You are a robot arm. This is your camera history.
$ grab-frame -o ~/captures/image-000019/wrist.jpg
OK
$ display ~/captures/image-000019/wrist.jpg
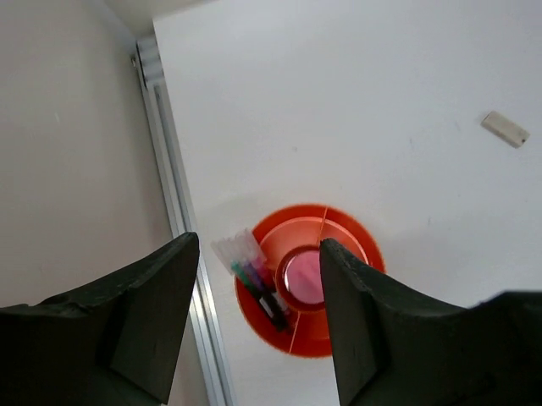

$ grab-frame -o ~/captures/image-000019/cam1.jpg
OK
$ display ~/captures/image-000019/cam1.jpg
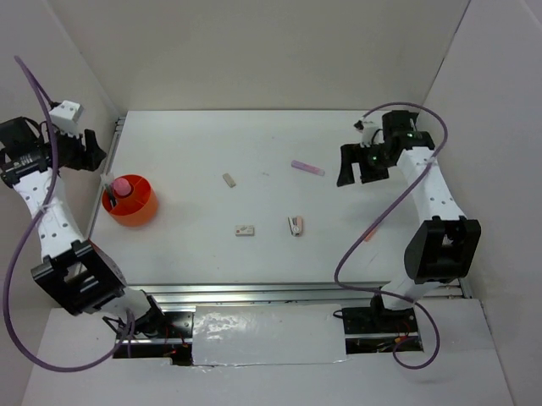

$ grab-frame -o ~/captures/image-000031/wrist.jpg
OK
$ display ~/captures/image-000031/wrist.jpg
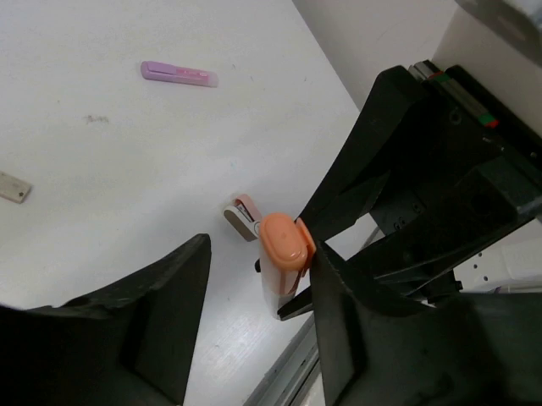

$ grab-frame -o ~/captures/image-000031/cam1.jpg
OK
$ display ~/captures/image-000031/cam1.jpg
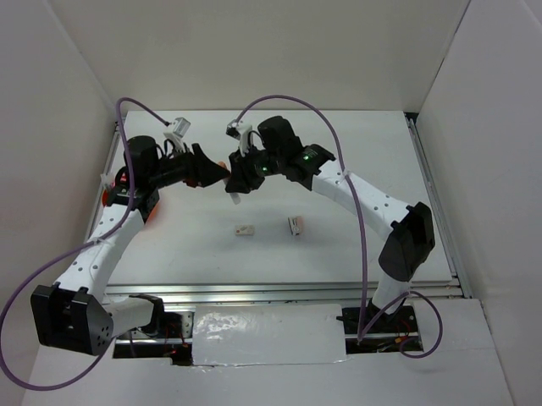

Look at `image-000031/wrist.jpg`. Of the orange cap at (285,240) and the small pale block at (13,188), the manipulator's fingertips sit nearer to the orange cap.
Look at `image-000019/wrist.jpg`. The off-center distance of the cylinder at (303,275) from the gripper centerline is 3.1 centimetres to the right.
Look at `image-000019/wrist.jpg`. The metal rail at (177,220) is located 35.0 centimetres from the end effector's fingertips.
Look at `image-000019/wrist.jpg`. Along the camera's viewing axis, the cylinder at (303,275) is 26.4 centimetres out.
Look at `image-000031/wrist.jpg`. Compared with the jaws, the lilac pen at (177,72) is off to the left.
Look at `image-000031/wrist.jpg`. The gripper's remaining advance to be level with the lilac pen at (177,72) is 36.6 centimetres.
